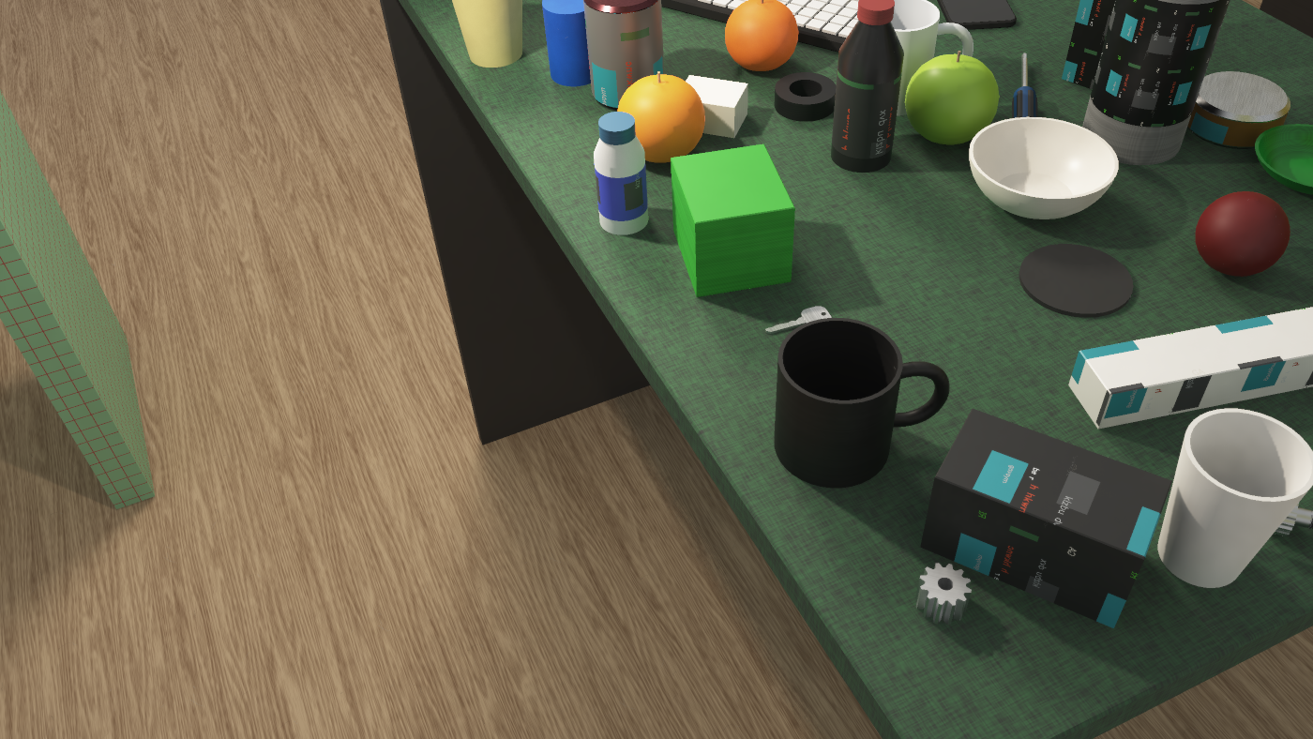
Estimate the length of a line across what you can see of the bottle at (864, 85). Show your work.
Real size ≈ 5.4 cm
Endpoints: (837, 83), (899, 88)
Apparent size = sqrt((899 - 837)^2 + (88 - 83)^2) = 62 px
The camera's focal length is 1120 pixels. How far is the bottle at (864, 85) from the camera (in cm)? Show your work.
Depth = focal length * real size / apparent size = 1120 * 5.4 / 62 = 97.5 cm
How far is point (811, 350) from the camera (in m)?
0.779
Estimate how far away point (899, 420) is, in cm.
77.7
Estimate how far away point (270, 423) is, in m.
2.073
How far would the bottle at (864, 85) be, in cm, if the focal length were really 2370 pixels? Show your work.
Depth = focal length * real size / apparent size = 2370 * 5.4 / 62 = 206.4 cm
